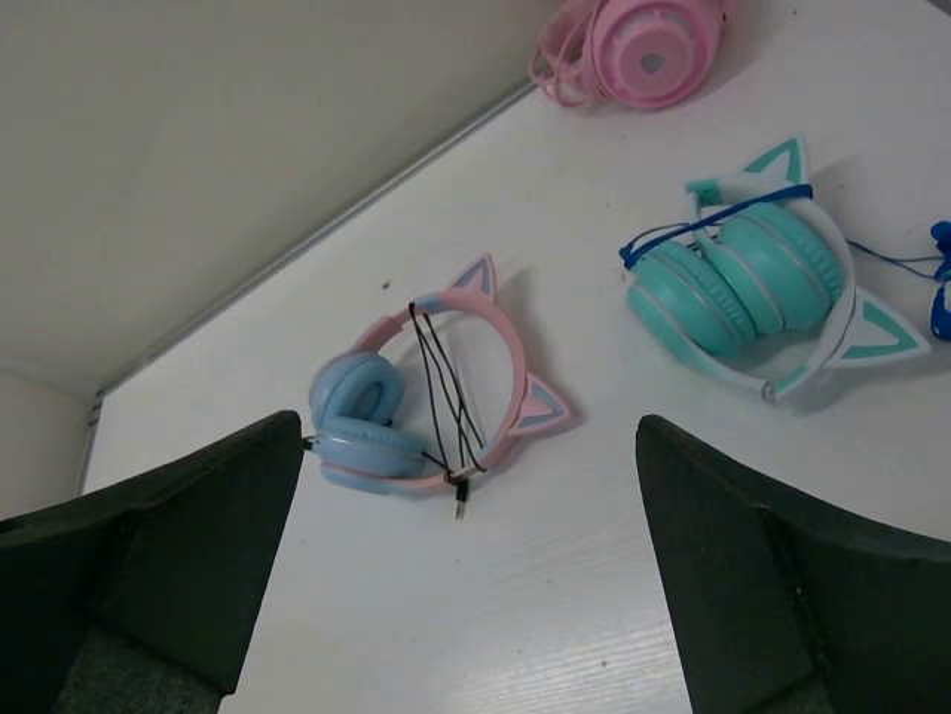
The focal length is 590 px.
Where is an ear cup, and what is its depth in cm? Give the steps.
Location: (685, 286)
Endpoints: (651, 252), (741, 345)
Size in the image = √((741 − 651)² + (345 − 252)²) = 129 px
Physical size ≈ 8.3 cm
Distance = focal length × physical size ÷ size in the image = 590 × 8.3 ÷ 129 = 38.0 cm
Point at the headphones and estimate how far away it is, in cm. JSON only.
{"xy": [639, 52], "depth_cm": 48.0}
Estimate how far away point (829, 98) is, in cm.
44.2
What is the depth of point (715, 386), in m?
0.398
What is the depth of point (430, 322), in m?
0.564
